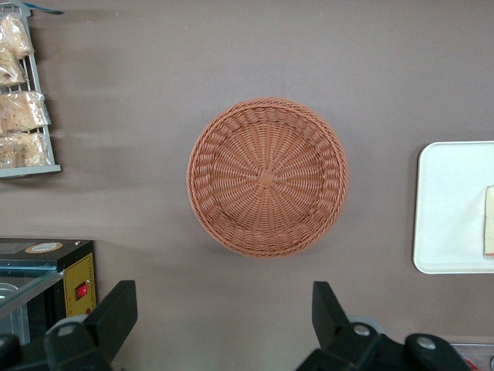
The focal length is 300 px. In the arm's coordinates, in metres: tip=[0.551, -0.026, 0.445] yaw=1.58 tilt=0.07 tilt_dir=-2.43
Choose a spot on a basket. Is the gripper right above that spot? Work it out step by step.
Basket: pixel (267, 175)
Going straight down, the gripper lands at: (252, 192)
Error right in the image ≈ 0.030 m
Error up in the image ≈ 0.032 m
Image right, in the arm's axes = (cos(yaw), sin(yaw)) = (cos(1.58), sin(1.58)) = (-0.009, 1.000)
Image up, in the arm's axes = (-sin(yaw), cos(yaw)) = (-1.000, -0.009)
Move = error right × image right + error up × image up = 0.030 × (-0.009, 1.000) + 0.032 × (-1.000, -0.009) = (-0.032, 0.030) m
Target = tip + move = (0.551, -0.026) + (-0.032, 0.030) = (0.519, 0.004) m
Distance to move = √((-0.032)² + 0.030²) = 0.044 m
Lined up (within 0.02 m)? 0.044 ≥ 0.02, so no
